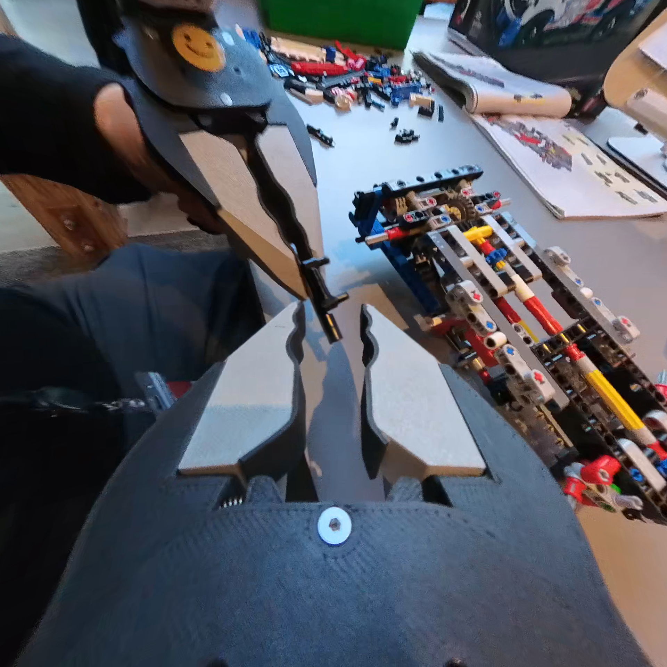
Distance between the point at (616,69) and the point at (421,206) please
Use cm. 50.4 centimeters
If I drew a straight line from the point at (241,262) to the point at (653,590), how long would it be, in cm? 37.3 centimeters
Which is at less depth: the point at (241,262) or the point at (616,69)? The point at (241,262)
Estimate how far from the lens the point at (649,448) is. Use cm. 12.9 centimeters
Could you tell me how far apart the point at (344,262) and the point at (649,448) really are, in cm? 21.3 centimeters
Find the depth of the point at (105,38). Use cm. 61.8 centimeters
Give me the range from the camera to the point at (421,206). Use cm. 18.7 centimeters
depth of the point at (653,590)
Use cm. 15.4 centimeters
